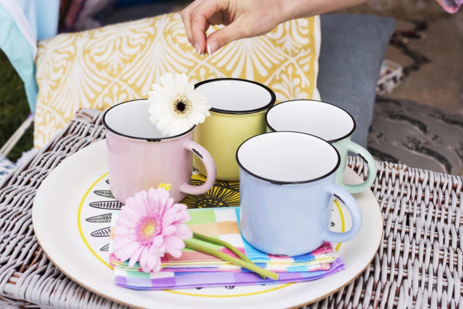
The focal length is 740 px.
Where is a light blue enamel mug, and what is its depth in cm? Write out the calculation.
Pixel: (291, 193)
Endpoints: (269, 132), (310, 250)
Size in the image = sqrt((310 - 269)^2 + (250 - 132)^2) = 125 px
True size: about 10.2 cm
Distance = focal length * true size / size in the image = 740 * 10.2 / 125 = 60.4 cm
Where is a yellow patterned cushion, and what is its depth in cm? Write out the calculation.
Pixel: (161, 54)
Endpoints: (38, 77), (318, 48)
Size in the image = sqrt((318 - 38)^2 + (77 - 48)^2) = 281 px
True size: about 37.4 cm
Distance = focal length * true size / size in the image = 740 * 37.4 / 281 = 98.5 cm
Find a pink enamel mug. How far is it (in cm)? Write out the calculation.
Pixel: (149, 154)
Endpoints: (103, 124), (209, 189)
Size in the image = sqrt((209 - 103)^2 + (189 - 124)^2) = 124 px
True size: about 11.0 cm
Distance = focal length * true size / size in the image = 740 * 11.0 / 124 = 65.6 cm
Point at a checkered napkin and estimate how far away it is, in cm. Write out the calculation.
Pixel: (222, 269)
Endpoints: (111, 261), (339, 258)
Size in the image = sqrt((339 - 111)^2 + (261 - 258)^2) = 228 px
True size: about 18.7 cm
Distance = focal length * true size / size in the image = 740 * 18.7 / 228 = 60.7 cm
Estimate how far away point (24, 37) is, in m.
1.004
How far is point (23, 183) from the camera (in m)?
0.730
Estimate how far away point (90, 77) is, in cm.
98.1
